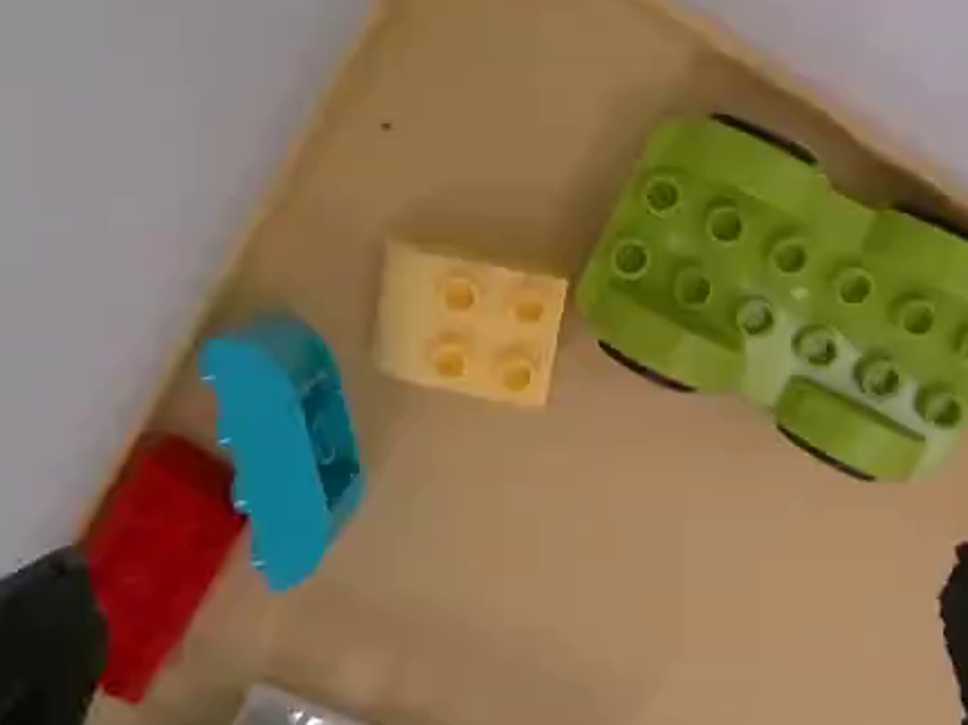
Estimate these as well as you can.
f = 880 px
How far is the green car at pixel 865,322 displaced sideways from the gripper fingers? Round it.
right 0.08 metres
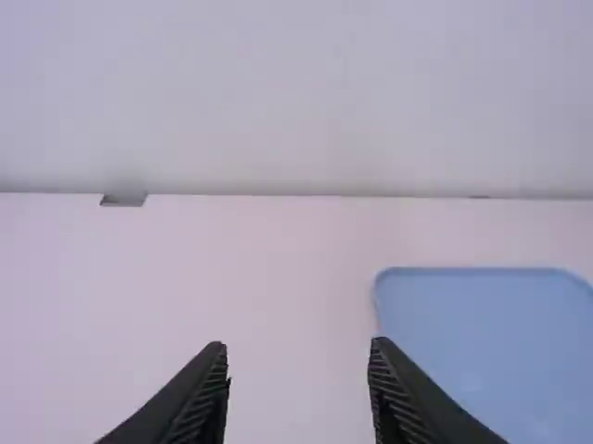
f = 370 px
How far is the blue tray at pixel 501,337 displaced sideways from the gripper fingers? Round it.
right 0.22 metres
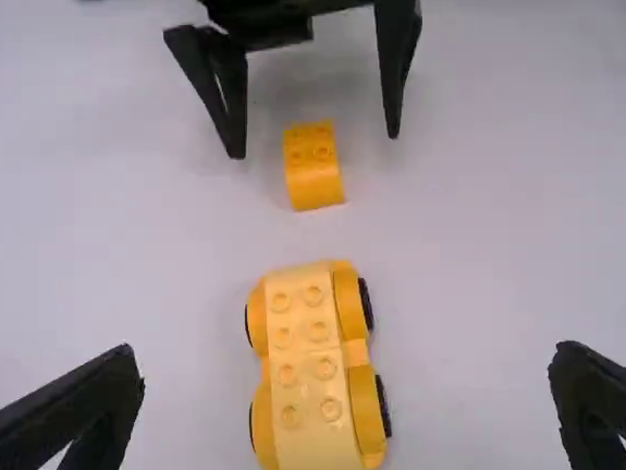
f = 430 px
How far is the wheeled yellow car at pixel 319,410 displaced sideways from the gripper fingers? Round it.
left 0.01 metres
